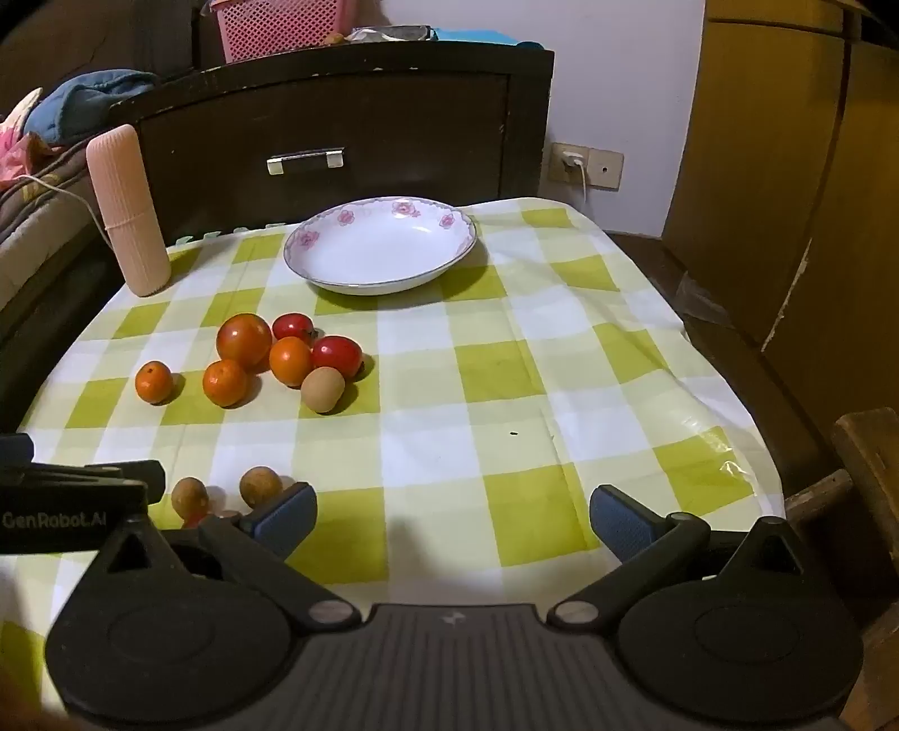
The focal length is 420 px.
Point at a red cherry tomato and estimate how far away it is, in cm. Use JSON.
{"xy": [332, 351], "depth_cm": 27.3}
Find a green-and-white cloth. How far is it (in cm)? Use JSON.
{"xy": [538, 374], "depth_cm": 29.5}
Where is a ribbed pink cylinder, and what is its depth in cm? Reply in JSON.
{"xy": [132, 194], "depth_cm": 28.4}
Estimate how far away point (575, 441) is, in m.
0.25
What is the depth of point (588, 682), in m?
0.04
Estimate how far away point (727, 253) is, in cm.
67.4
